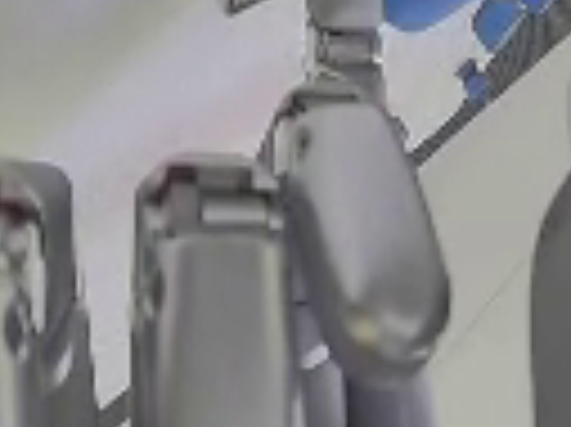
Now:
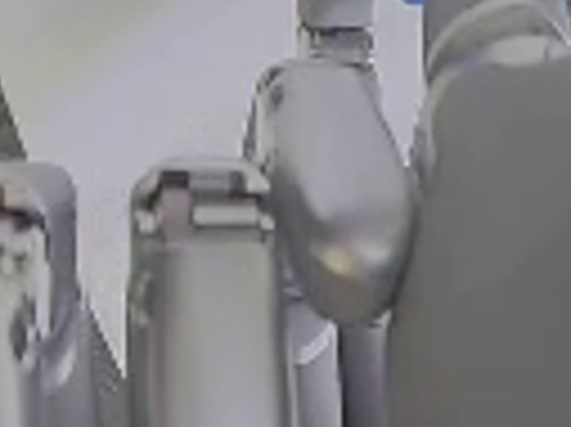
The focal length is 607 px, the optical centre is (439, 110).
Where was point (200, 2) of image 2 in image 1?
out of view
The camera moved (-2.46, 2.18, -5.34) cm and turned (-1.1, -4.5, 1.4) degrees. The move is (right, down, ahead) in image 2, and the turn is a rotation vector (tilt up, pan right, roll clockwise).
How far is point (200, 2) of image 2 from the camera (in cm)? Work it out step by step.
Match in image 1: out of view, so can't triangulate
Estimated depth: about 14.0 cm
